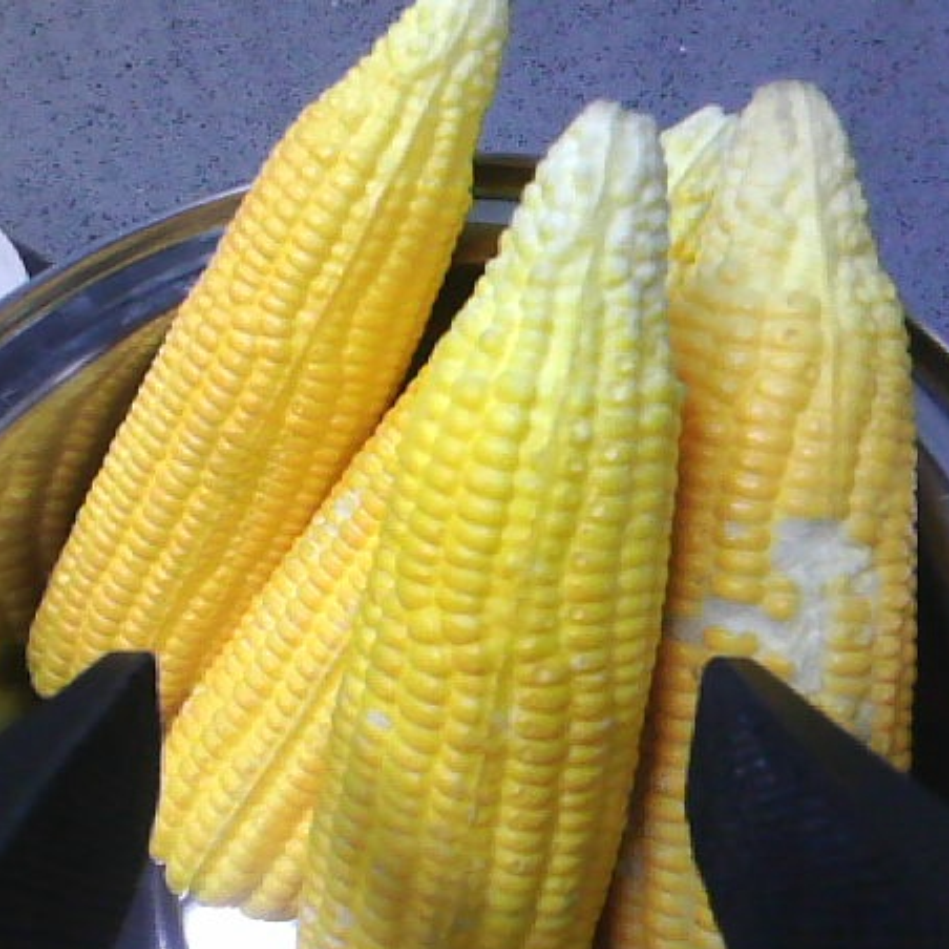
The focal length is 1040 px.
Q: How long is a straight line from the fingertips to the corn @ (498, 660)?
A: 3.1 centimeters
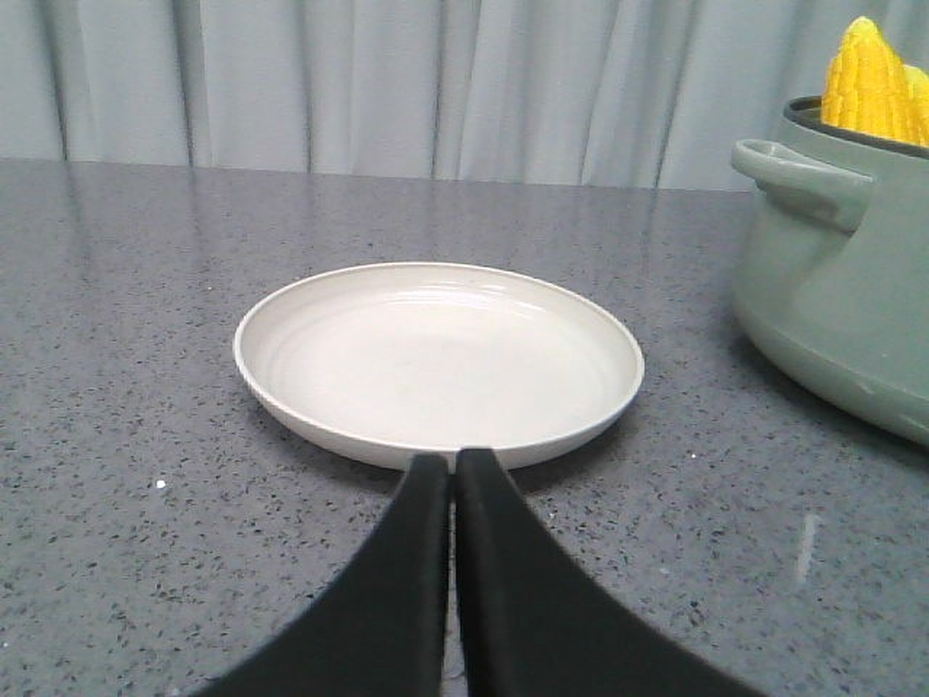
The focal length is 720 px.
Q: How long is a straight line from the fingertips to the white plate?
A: 25.2 centimeters
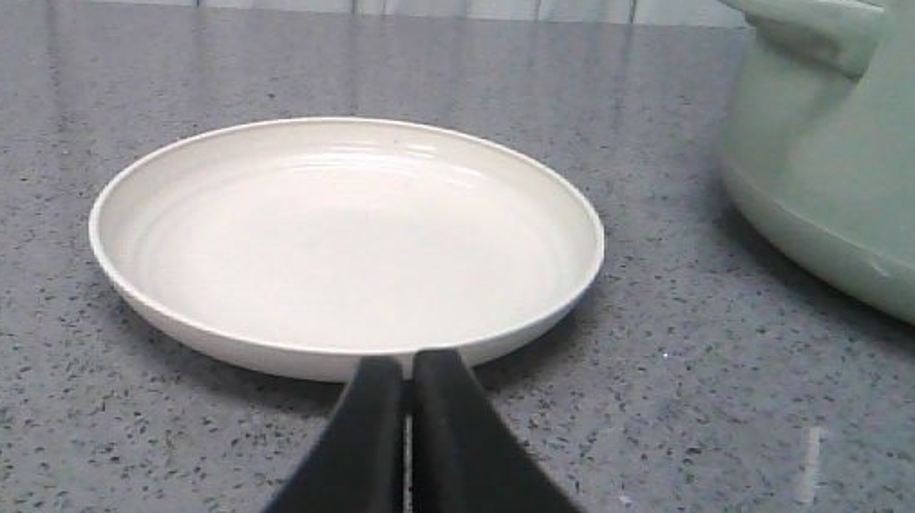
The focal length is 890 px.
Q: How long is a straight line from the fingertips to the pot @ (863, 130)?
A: 26.0 centimeters
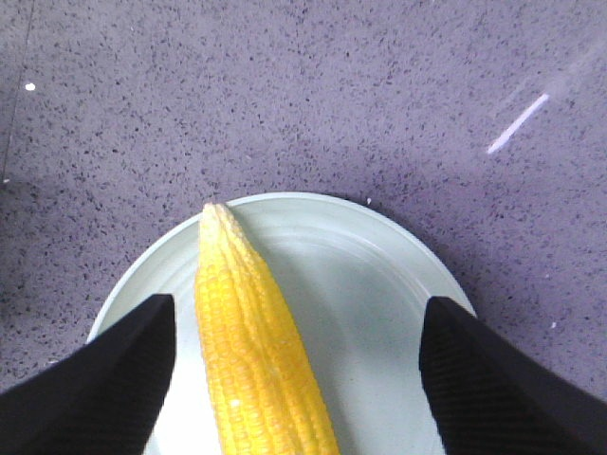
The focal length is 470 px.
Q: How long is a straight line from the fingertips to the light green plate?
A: 12.6 centimeters
